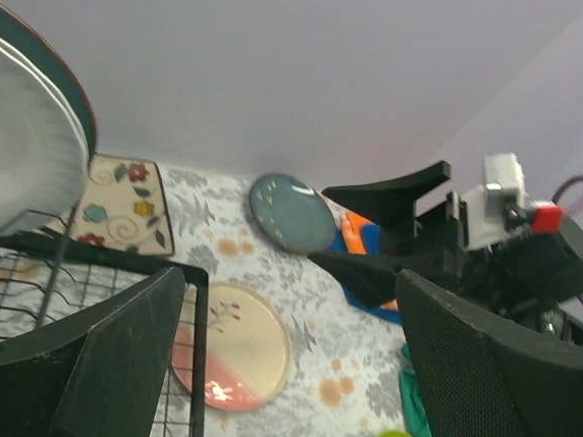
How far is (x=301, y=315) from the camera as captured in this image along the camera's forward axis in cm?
74.0

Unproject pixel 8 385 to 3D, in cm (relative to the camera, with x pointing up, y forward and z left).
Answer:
(-2.5, 5.8, 4.2)

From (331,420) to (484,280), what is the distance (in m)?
0.404

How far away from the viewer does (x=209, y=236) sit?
0.743 m

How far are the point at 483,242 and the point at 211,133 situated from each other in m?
0.595

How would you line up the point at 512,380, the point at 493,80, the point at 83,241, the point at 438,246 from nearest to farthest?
the point at 512,380, the point at 438,246, the point at 83,241, the point at 493,80

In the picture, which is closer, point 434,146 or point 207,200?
point 207,200

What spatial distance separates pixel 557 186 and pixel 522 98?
214 mm

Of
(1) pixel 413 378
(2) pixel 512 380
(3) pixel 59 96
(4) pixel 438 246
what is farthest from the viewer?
(1) pixel 413 378

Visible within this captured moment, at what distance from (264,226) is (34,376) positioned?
29.24 inches

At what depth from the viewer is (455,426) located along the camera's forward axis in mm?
94

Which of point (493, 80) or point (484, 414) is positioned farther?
point (493, 80)

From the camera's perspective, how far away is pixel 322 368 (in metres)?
0.695

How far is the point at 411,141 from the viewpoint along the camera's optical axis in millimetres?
991

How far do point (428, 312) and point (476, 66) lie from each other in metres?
0.877

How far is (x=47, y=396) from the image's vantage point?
0.221 feet

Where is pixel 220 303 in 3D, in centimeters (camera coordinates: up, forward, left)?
(-14.1, 66.1, 11.8)

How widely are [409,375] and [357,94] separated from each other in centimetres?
56.8

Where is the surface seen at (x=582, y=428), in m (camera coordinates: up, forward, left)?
(-0.030, 0.055, -0.041)

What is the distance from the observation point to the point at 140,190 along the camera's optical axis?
0.713 m

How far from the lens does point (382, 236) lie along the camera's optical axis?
1.373 feet

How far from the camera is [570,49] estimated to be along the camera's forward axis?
2.623 feet

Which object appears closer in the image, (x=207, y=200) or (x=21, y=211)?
(x=21, y=211)
